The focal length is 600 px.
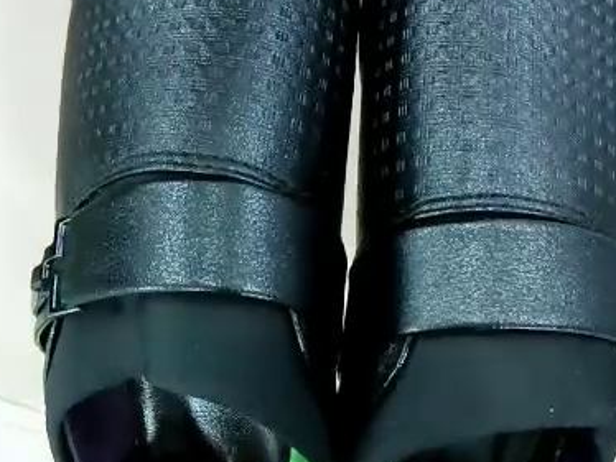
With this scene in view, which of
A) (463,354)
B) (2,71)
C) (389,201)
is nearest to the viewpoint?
(463,354)

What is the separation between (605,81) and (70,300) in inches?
4.71

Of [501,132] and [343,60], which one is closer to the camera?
[501,132]

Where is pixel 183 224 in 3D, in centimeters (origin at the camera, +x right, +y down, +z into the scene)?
(-2.3, -0.1, 10.8)

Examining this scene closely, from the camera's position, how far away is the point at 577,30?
0.374 ft

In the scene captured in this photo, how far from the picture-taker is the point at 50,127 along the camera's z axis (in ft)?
1.274

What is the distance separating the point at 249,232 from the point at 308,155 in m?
0.022

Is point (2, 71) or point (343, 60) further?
point (2, 71)

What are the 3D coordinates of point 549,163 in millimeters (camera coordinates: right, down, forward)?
(46, -14, 109)

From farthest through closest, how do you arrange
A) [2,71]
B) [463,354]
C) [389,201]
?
[2,71] → [389,201] → [463,354]

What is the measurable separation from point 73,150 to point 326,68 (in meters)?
0.057

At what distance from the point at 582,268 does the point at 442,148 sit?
0.035 metres

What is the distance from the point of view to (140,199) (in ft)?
0.359

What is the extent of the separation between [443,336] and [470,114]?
43 millimetres

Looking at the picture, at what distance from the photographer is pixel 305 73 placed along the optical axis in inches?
4.82

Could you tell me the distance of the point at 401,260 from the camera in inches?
4.37

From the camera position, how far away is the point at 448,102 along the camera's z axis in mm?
114

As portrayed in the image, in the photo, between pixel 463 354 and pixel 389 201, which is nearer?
pixel 463 354

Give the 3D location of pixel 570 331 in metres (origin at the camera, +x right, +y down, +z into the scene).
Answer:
(0.047, 0.017, 0.099)

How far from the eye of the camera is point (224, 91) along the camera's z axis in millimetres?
115

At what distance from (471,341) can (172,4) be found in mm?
88

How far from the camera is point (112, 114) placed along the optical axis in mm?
116

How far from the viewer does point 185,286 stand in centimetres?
10.4
